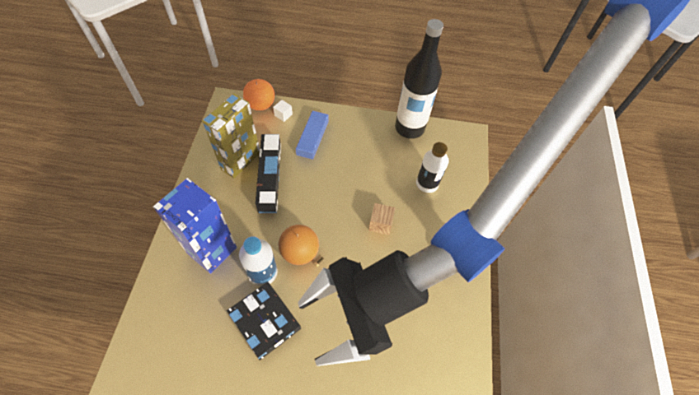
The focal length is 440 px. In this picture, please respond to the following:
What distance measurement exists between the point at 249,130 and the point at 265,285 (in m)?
0.332

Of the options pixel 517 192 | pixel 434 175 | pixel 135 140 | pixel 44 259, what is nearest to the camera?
pixel 517 192

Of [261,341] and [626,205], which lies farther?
[626,205]

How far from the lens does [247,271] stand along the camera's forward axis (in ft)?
2.638

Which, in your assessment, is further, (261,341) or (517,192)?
(261,341)

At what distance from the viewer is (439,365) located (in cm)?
80.2

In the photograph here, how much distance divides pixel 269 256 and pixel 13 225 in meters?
1.353

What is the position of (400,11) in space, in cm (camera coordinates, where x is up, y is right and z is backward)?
(97.7, 26.7, -229.6)

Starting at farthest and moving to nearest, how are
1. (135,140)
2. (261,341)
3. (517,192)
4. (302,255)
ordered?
(135,140) → (302,255) → (261,341) → (517,192)

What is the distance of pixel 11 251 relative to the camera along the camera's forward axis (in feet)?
5.082

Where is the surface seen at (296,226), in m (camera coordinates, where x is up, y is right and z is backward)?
(-0.058, -0.105, -0.859)

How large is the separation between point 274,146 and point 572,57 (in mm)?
1840

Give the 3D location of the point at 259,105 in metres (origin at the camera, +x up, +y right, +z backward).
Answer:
(0.221, -0.217, -1.051)

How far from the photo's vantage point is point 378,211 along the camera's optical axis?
90.9cm

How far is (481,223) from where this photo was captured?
46.6 cm

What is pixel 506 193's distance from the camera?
0.465 metres

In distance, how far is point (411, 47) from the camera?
216.2cm

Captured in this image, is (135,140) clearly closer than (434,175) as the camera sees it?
No

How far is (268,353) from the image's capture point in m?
0.796

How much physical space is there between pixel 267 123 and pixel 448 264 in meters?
0.719

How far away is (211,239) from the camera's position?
79.8 cm

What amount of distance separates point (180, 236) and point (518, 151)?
0.576m

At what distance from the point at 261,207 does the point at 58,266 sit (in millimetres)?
1053
